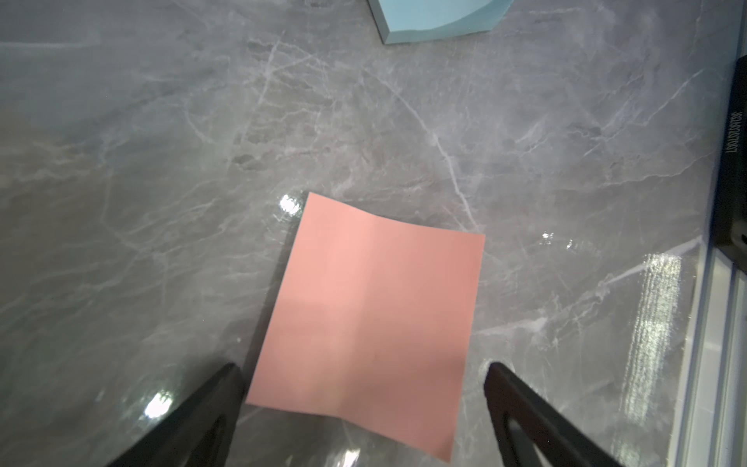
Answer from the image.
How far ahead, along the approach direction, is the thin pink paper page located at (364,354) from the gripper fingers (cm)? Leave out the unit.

1.2

